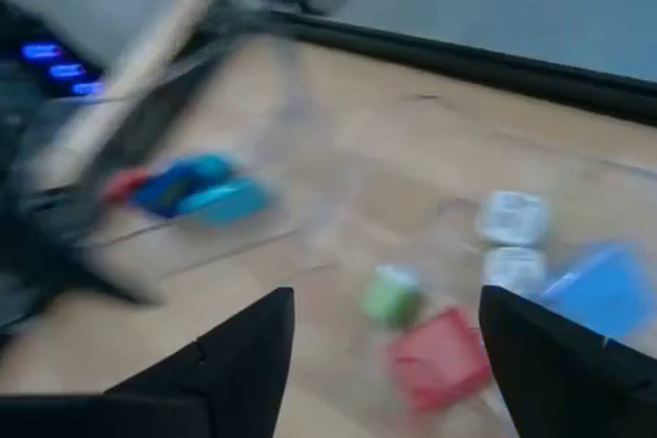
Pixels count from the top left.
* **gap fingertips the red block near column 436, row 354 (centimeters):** 16
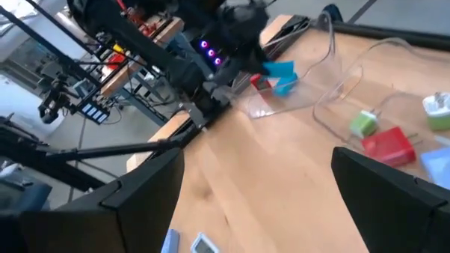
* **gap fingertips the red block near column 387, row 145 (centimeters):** 31
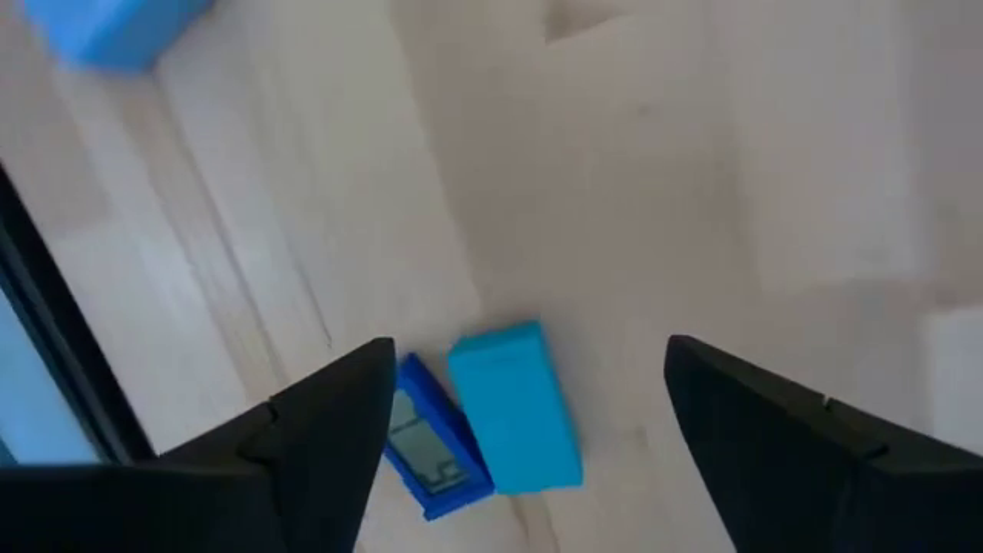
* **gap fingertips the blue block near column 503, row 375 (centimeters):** 7
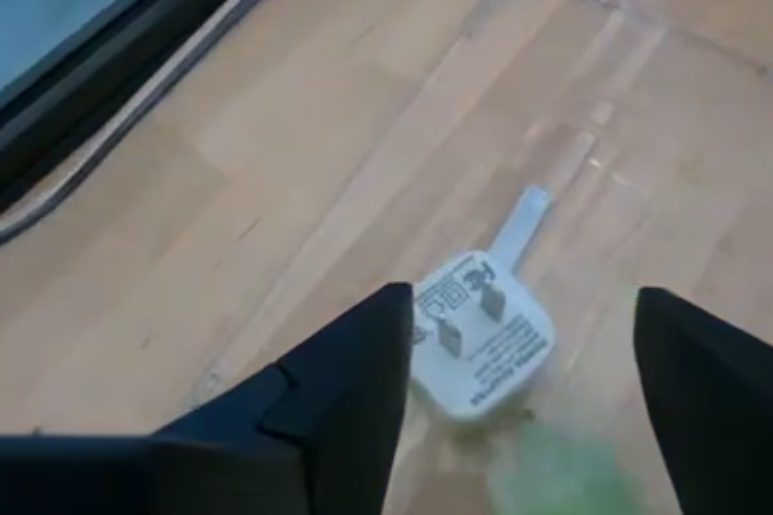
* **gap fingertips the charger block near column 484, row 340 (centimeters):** 5
